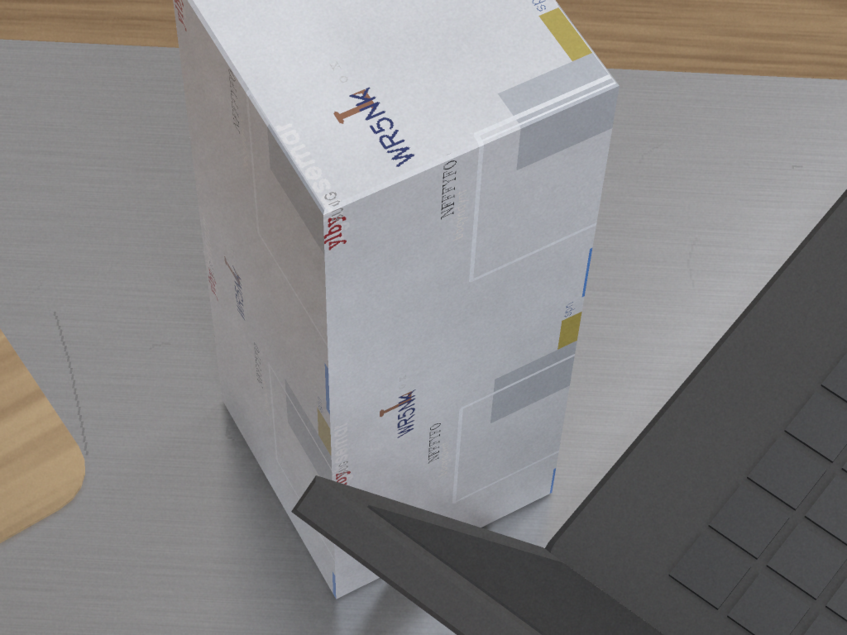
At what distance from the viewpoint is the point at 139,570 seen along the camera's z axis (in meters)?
0.572

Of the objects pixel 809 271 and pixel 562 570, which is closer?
pixel 562 570

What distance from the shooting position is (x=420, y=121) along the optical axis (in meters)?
0.421

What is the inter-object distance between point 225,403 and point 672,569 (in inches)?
5.36

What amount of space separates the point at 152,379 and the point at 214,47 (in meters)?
0.189

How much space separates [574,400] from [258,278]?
0.478ft

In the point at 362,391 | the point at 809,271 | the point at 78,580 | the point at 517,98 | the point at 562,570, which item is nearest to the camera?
the point at 517,98

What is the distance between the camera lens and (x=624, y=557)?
0.564 m

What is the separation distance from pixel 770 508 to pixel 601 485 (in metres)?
0.047

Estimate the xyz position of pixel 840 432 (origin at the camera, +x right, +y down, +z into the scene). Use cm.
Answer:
(11.7, 3.2, 58.4)

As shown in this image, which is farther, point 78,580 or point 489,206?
point 78,580

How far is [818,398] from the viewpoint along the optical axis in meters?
0.590

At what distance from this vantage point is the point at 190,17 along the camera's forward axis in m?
0.441

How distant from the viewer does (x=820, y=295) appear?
0.609 metres

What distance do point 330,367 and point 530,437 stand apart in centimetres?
10.2

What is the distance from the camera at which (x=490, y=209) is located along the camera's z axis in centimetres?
44.1

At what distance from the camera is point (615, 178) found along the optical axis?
0.644 m

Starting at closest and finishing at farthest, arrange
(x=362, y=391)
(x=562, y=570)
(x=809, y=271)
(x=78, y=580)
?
1. (x=362, y=391)
2. (x=562, y=570)
3. (x=78, y=580)
4. (x=809, y=271)

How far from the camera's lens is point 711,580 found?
0.560 meters

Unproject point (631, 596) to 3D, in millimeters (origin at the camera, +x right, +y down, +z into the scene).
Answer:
(56, 75, 558)

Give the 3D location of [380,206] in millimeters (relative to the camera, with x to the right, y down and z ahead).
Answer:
(-9, -22, 418)

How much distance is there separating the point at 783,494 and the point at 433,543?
0.682ft
